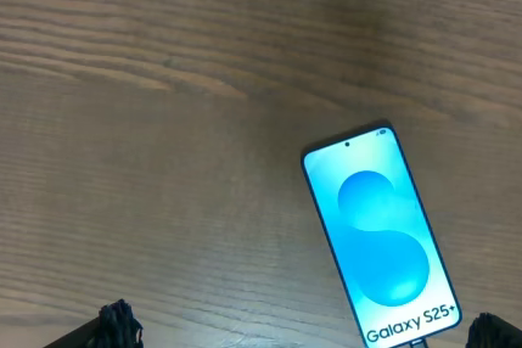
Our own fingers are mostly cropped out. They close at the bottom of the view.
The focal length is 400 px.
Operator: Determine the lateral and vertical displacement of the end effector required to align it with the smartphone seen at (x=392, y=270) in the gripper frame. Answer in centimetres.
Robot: It's 6.6 centimetres to the right and 10.2 centimetres down.
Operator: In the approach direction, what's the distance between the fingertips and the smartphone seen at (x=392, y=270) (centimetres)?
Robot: About 16.4 centimetres along the axis.
